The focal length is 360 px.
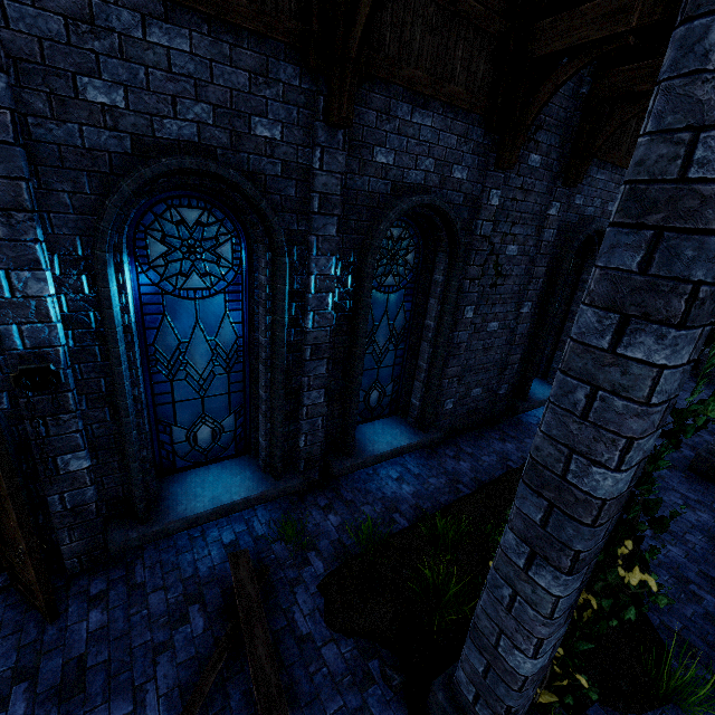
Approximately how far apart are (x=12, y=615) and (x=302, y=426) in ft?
12.2

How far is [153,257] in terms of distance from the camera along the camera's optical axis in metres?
4.01

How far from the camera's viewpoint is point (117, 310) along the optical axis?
11.5ft

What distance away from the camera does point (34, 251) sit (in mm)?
3115

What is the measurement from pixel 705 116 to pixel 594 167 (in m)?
7.25

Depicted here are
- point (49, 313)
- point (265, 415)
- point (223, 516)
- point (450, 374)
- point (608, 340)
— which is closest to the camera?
point (608, 340)

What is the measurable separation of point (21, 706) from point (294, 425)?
369 cm

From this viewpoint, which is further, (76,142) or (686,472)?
(686,472)

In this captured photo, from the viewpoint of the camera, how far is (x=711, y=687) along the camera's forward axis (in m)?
3.91

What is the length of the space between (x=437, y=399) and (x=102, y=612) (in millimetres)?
5818

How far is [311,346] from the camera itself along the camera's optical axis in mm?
5016

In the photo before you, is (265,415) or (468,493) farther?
(468,493)

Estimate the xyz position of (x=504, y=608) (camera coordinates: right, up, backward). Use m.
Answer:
(1.06, -1.80, -2.57)

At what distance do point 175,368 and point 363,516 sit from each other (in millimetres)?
3555

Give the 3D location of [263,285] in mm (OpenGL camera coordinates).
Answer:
(-1151, 879, -4359)

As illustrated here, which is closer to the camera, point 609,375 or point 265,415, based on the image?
point 609,375

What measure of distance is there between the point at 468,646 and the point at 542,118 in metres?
7.32

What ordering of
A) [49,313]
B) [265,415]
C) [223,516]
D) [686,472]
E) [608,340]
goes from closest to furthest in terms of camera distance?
[608,340] → [49,313] → [265,415] → [223,516] → [686,472]

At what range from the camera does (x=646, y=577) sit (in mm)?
1992

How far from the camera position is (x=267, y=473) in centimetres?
541

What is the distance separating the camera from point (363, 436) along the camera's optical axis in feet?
21.4

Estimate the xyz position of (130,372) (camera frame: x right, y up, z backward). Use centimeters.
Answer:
(-247, -16, -388)

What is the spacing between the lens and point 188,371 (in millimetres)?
4680
